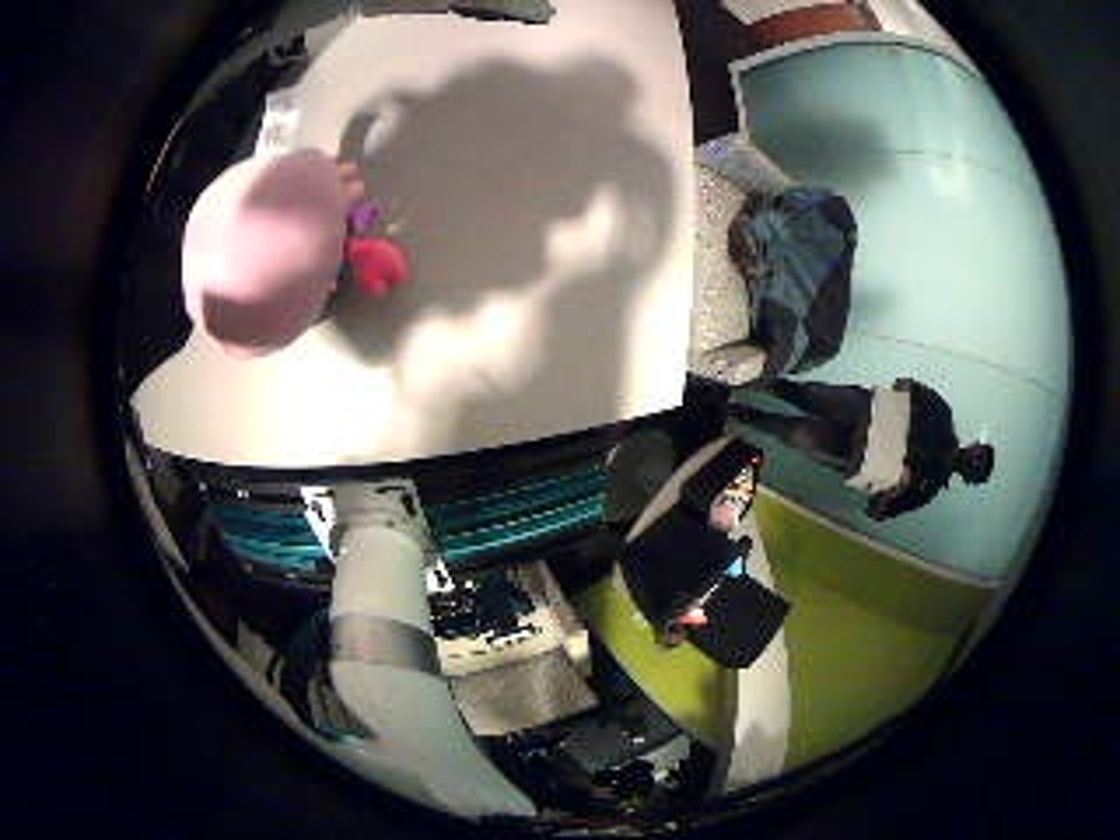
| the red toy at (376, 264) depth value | 12.1 cm |
